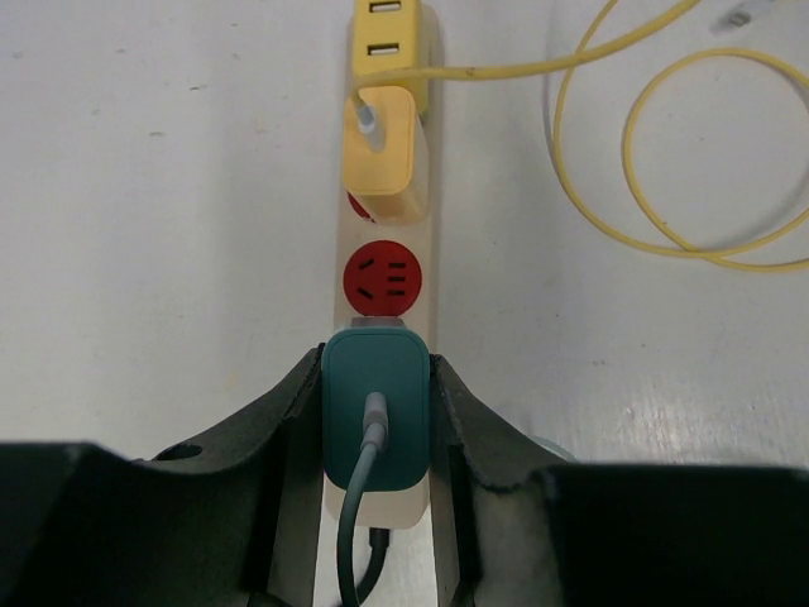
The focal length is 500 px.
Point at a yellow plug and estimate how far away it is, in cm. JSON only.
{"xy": [388, 177], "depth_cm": 18.3}
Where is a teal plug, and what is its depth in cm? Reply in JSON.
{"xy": [372, 359], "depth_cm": 12.6}
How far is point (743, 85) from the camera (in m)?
0.24
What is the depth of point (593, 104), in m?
0.25
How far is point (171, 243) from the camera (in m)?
0.28
